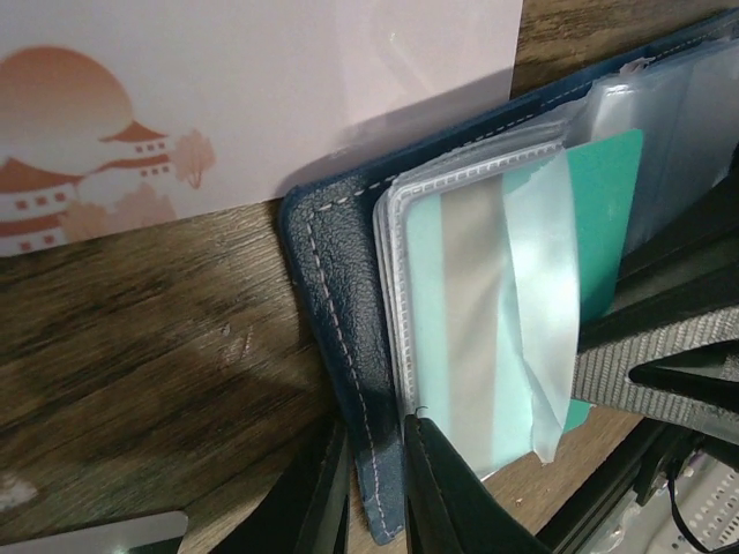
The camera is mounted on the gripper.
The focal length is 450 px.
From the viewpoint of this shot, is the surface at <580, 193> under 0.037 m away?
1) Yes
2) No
2
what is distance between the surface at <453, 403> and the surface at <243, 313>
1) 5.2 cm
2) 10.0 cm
1
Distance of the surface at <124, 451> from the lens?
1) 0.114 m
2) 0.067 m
2
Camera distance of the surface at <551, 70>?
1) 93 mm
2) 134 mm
1
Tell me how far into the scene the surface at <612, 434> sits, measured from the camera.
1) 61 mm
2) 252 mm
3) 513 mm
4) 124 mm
2
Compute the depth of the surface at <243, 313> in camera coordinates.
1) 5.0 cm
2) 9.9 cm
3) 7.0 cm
3
